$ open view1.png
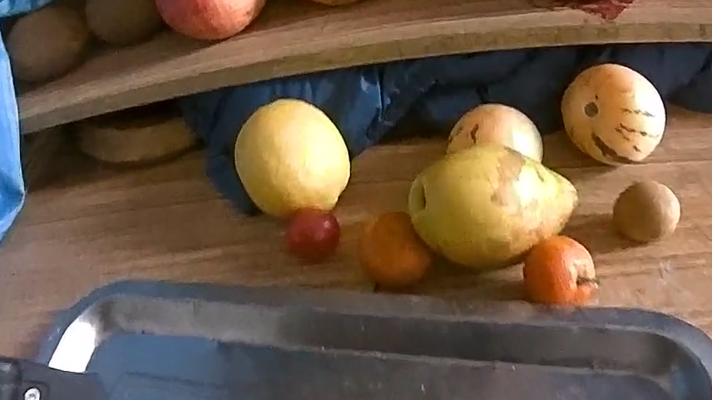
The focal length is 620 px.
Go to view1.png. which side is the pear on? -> Right.
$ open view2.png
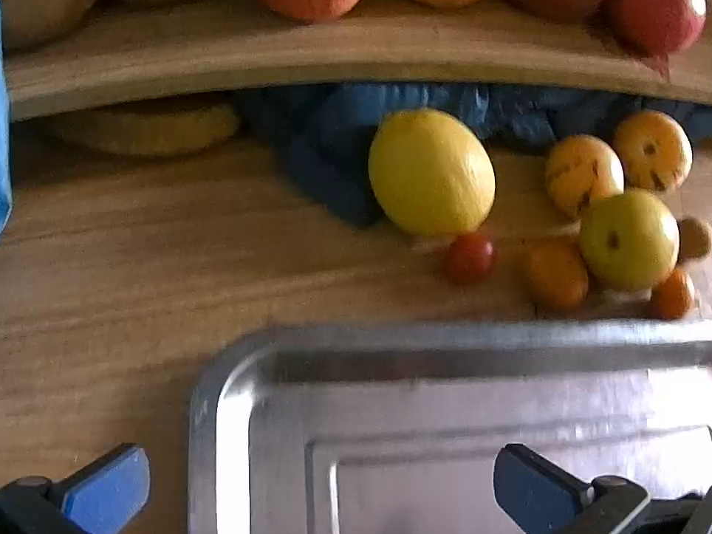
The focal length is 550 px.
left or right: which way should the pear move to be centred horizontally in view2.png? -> Left.
